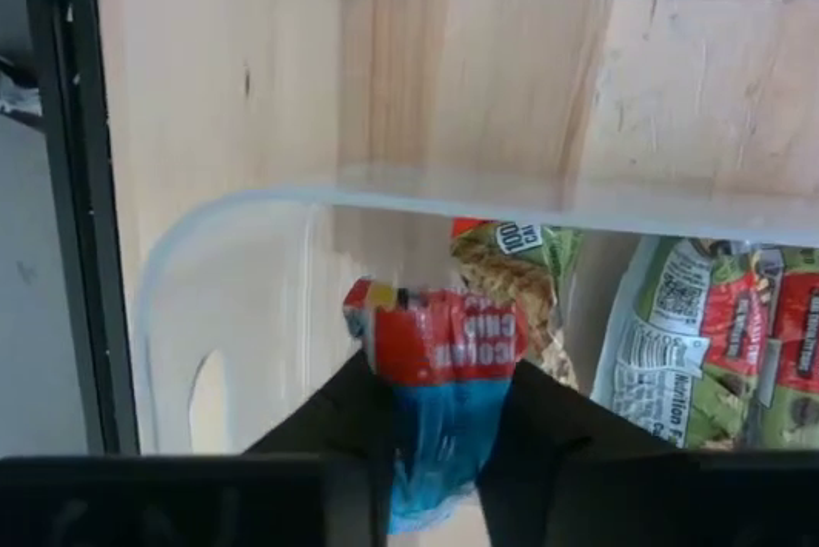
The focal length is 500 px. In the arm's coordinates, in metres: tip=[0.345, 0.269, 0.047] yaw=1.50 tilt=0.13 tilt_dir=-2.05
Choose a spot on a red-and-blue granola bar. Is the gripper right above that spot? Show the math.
Red-and-blue granola bar: at (433, 339)
Going straight down, the gripper lands at: (437, 352)
Offset right in the picture ~ 0.000 m
Offset up in the picture ~ 0.019 m
Picture right, in the arm's axes = (cos(yaw), sin(yaw)) = (cos(1.50), sin(1.50)) = (0.071, 0.997)
Picture up, in the arm's axes = (-sin(yaw), cos(yaw)) = (-0.997, 0.071)
Move = offset right * picture right + offset up * picture up = 0.000 * (0.071, 0.997) + 0.019 * (-0.997, 0.071) = (-0.019, 0.001) m
Goal = tip + move = (0.345, 0.269) + (-0.019, 0.001) = (0.326, 0.270) m
Length of the move = sqrt((-0.019)**2 + 0.001**2) = 0.019 m
Lined up (within 0.02 m)? 0.019 < 0.02, so yes
